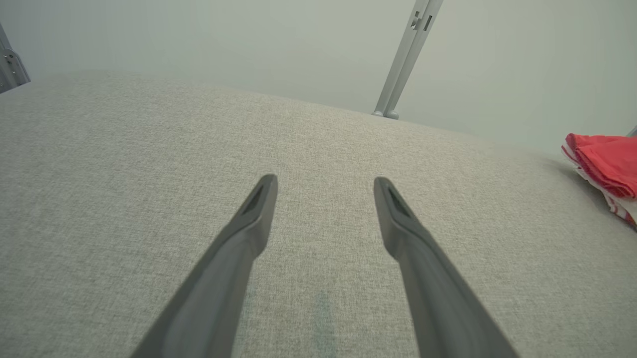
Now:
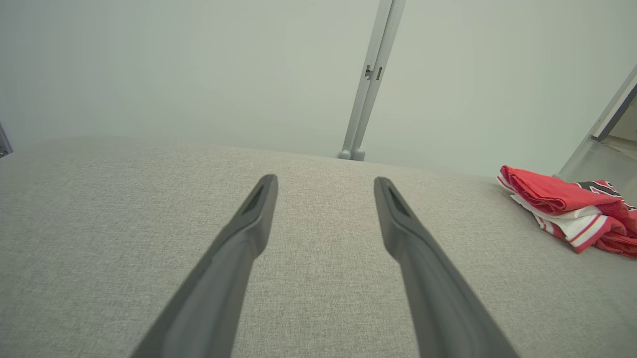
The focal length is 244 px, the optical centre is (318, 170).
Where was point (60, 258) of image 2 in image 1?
[68, 195]
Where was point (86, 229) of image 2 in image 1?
[99, 166]
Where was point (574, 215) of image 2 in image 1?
out of view
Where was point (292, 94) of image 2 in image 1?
[326, 41]
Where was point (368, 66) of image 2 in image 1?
[417, 13]
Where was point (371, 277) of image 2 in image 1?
hidden
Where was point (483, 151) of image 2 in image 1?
[529, 125]
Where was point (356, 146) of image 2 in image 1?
[389, 107]
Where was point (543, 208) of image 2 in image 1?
[613, 190]
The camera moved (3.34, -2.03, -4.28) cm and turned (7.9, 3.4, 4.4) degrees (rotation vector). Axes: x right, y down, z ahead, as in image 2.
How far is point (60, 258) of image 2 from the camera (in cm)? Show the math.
Match in image 1: (68, 195)
Lens distortion: too large to triangulate
Depth ≈ 18.8 cm
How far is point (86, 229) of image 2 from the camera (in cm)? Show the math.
Match in image 1: (99, 166)
Lens distortion: too large to triangulate
Depth ≈ 21.5 cm
